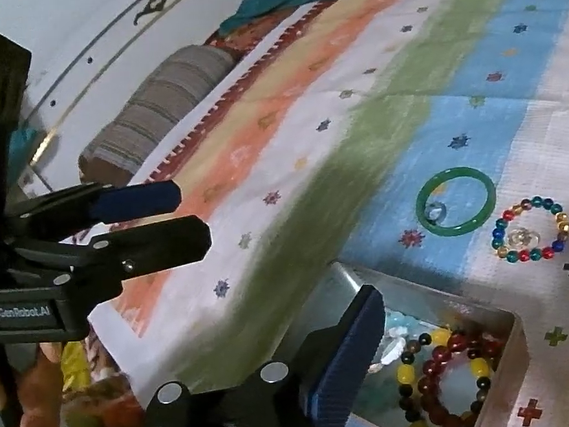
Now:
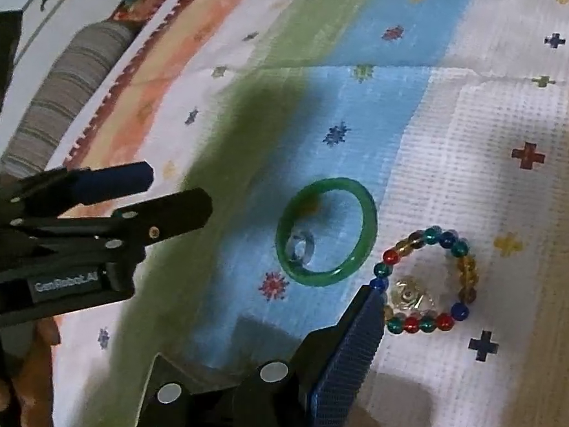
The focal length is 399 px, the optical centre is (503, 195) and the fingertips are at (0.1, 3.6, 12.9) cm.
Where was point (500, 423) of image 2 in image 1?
out of view
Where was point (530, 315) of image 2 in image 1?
out of view
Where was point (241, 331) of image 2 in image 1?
[381, 269]
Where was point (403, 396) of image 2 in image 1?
[518, 302]
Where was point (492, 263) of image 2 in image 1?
out of view
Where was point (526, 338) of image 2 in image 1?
out of view
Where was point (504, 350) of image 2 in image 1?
out of view
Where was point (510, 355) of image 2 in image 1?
out of view
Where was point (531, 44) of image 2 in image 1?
out of view
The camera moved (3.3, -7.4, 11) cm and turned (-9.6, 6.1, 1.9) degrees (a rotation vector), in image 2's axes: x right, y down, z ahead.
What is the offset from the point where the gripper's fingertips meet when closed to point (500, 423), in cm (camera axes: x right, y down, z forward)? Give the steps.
In image 1: out of view, so can't triangulate
Estimated depth ≈ 17.3 cm
Right of the camera ≈ -0.2 cm
Down from the camera ≈ 11.2 cm
Offset = (right, down, depth) − fingertips = (-0.2, 11.2, 17.3) − (0.1, 3.6, 12.9) = (-0.3, 7.6, 4.4) cm
Would closing now pinch that exact spot? no
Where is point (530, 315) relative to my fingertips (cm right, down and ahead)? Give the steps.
In image 1: out of view, so can't triangulate
Estimated depth ≈ 19.9 cm
Right of the camera ≈ 1.4 cm
Down from the camera ≈ 6.2 cm
Offset = (right, down, depth) − fingertips = (1.4, 6.2, 19.9) − (0.1, 3.6, 12.9) = (1.3, 2.6, 7.0) cm
Would closing now pinch that exact spot? no
